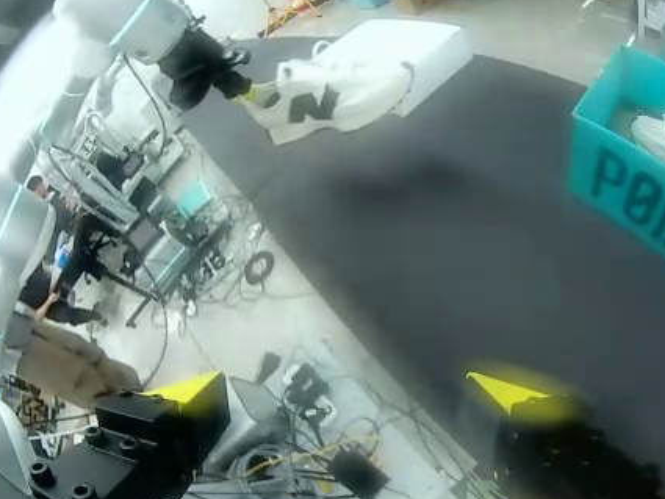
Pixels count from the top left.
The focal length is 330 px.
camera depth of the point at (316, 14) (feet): 13
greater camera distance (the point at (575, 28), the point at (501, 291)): point at (575, 28)
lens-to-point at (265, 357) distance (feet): 5
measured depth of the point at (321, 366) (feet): 4
